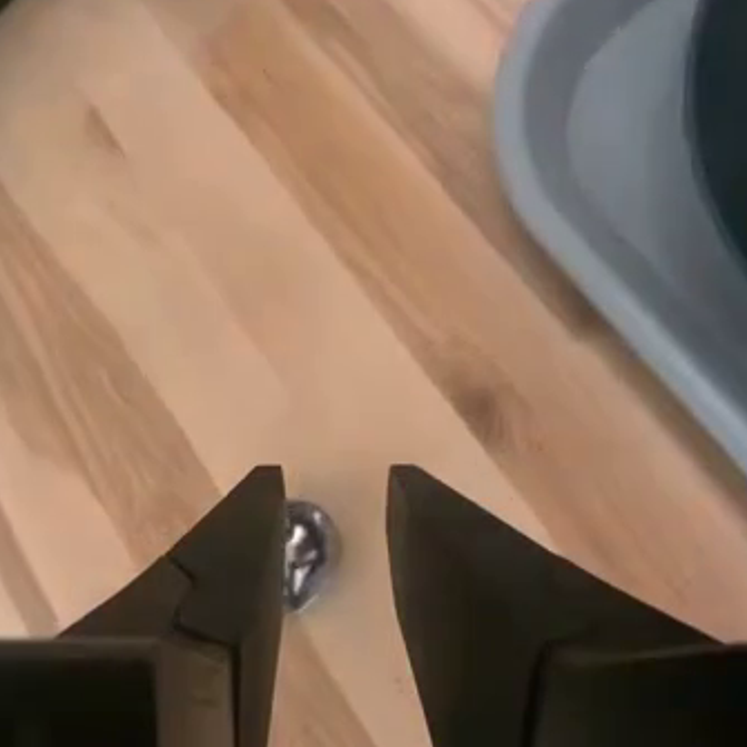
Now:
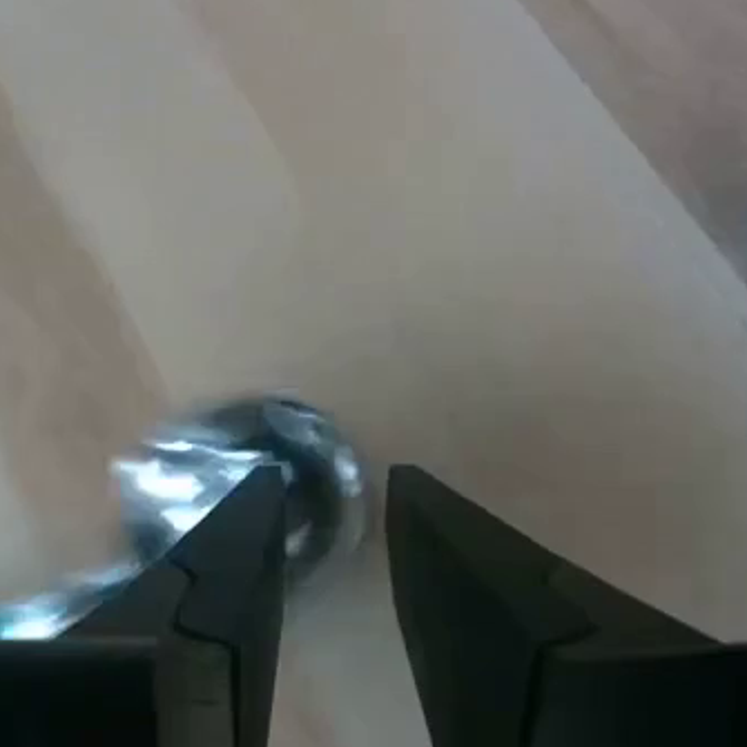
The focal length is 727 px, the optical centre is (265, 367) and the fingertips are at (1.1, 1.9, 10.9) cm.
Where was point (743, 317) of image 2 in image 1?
[475, 452]
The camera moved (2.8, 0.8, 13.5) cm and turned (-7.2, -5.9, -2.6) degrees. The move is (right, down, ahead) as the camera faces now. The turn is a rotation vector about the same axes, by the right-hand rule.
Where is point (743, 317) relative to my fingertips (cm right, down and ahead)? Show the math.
Same point in image 1: (475, 452)
Lens distortion: small
Corrected for the turn = (475, 452) rotated by (7.2, 5.9, 2.6) degrees = (555, 373)
Shift in x = 555 - 743 = -188 px
Pixels from centre = 555 - 265 = 290 px
Depth = (focal length * move right - pixels from centre * move ahead) / shift = (727 * 2.8 - 290 * 13.5) / (-188) = (2035.6 - 3915) / (-188) = -1879.4 / (-188) = 10.0 cm
Right of the camera = (x - centre x) * depth / focal length = (743 - 265) * 10.0 / 727 = 6.6 cm
Down from the camera = (y - centre y) * depth / focal length = (317 - 367) * 10.0 / 727 = -0.7 cm
From the fingertips = (right, down, depth) - fingertips = (6.6, -0.7, 10.0) - (1.1, 1.9, 10.9) = (5.5, -2.6, -0.9) cm
Is that point where the fingertips would close? no
